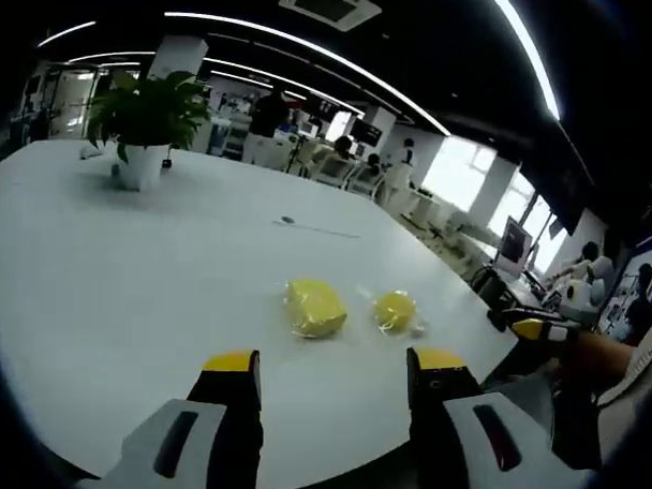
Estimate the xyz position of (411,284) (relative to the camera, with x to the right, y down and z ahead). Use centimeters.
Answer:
(24.3, 11.5, 61.2)

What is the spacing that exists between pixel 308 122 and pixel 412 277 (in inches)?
132.99

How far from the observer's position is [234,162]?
100.3 centimetres

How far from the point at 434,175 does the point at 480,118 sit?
2062mm

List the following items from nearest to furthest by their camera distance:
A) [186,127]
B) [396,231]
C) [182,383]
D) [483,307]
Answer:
[182,383]
[186,127]
[483,307]
[396,231]

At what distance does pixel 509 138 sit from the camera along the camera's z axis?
292.0 centimetres

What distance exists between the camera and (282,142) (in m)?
2.981

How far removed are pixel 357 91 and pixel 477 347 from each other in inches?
271.27

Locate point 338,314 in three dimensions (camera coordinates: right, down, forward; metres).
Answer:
(0.018, 0.107, 0.335)

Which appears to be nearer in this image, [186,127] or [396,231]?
[186,127]

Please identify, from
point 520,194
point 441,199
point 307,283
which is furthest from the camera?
point 441,199

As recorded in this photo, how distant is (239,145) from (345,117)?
4.358 meters

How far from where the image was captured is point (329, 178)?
2903 millimetres

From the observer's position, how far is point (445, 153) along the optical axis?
194.23 inches

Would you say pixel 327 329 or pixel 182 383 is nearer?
pixel 182 383

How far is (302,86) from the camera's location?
16.964ft

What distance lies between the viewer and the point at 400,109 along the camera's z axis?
5.405 m

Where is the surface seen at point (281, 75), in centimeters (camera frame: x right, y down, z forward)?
(-124.6, -454.7, 480.7)

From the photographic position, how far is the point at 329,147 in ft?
9.019

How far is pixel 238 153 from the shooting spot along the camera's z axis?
2822mm

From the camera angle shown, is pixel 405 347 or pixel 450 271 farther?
pixel 450 271

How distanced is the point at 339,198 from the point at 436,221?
406.3 centimetres

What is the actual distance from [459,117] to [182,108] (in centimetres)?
516.2
